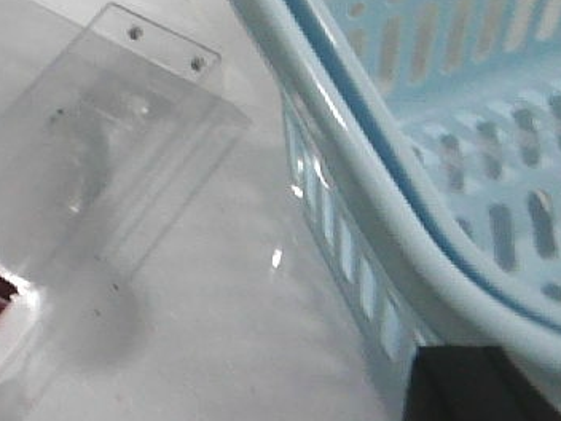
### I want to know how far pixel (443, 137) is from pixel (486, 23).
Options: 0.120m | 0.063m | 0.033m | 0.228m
0.063m

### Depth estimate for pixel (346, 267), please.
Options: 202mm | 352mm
352mm

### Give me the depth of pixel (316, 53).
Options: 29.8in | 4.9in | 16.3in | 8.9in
8.9in

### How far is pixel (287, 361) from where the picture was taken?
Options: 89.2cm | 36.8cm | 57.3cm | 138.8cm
36.8cm

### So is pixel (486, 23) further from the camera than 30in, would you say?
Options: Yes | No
No

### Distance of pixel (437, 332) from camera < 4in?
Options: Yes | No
No

